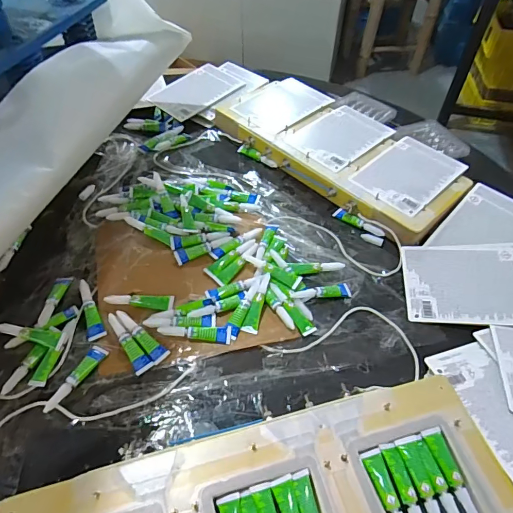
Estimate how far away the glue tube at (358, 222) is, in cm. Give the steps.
Edges: (334, 211), (384, 236)
Physical size ≈ 8.3 cm
Size in the image = √((384 - 334)² + (236 - 211)²) = 56 px
Focal length ≈ 410 px
Depth = focal length × physical size / size in the image = 410 × 8.3 / 56 = 60.8 cm
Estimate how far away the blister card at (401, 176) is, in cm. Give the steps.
Edges: (349, 179), (467, 166)
Physical size ≈ 18.6 cm
Size in the image = √((467 - 349)² + (179 - 166)²) = 119 px
Depth = focal length × physical size / size in the image = 410 × 18.6 / 119 = 64.1 cm
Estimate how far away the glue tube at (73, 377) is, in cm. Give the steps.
Edges: (104, 348), (42, 411)
Physical size ≈ 9.4 cm
Size in the image = √((104 - 42)² + (411 - 348)²) = 88 px
Depth = focal length × physical size / size in the image = 410 × 9.4 / 88 = 43.8 cm
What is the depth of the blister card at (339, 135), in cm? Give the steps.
Edges: (284, 141), (394, 131)
Physical size ≈ 19.1 cm
Size in the image = √((394 - 284)² + (141 - 131)²) = 110 px
Depth = focal length × physical size / size in the image = 410 × 19.1 / 110 = 71.2 cm
